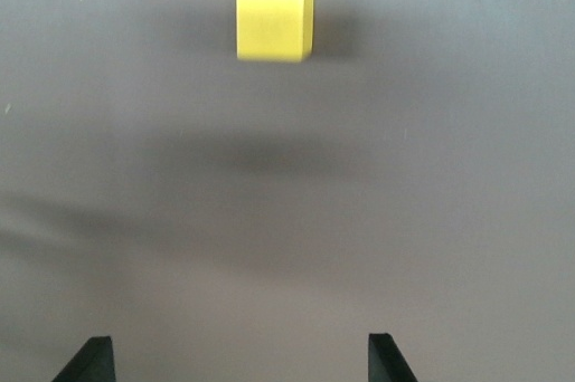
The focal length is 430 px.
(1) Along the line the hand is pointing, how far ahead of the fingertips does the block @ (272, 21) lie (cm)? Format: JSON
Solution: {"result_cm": 16.9}
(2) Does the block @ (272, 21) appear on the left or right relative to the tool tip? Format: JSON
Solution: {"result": "right"}
